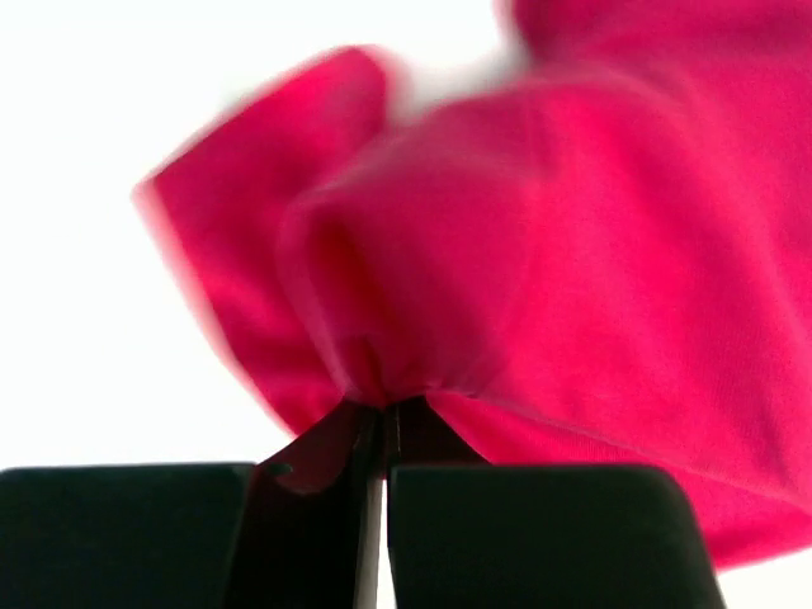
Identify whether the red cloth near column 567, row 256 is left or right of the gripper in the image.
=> right
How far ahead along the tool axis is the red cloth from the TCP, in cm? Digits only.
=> 2.2
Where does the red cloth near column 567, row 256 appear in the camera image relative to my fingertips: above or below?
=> above
